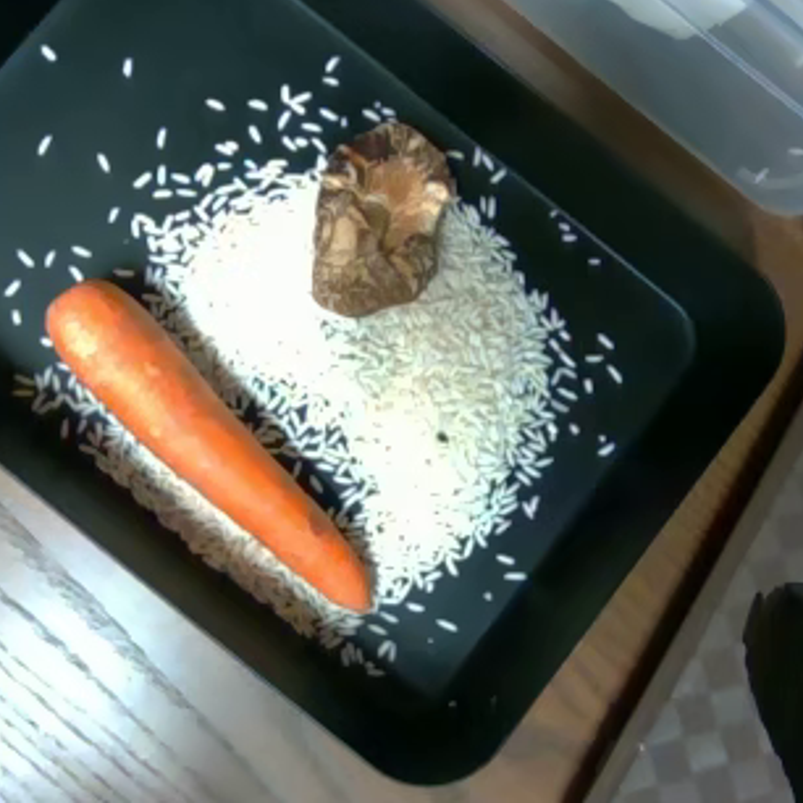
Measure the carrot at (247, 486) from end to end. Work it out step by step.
True size ≈ 13.5 cm
Edges: (63, 293), (366, 610)
Apparent size = √((366 − 63)² + (610 − 293)²) = 439 px
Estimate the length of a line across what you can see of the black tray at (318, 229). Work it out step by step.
True size ≈ 19.3 cm
Edges: (78, 524), (468, 46)
Apparent size = √((468 − 78)² + (524 − 46)²) = 617 px
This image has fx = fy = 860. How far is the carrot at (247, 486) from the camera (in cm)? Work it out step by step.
Depth = focal length × true size / apparent size = 860 × 13.5 / 439 = 26.4 cm
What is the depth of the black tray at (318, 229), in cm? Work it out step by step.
Depth = focal length × true size / apparent size = 860 × 19.3 / 617 = 26.9 cm
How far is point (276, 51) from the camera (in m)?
0.295
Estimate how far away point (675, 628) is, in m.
0.286
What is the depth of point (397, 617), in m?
0.281
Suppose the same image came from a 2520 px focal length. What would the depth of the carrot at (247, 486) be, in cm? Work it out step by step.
Depth = focal length × true size / apparent size = 2520 × 13.5 / 439 = 77.5 cm
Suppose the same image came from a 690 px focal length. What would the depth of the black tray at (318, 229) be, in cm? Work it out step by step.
Depth = focal length × true size / apparent size = 690 × 19.3 / 617 = 21.6 cm
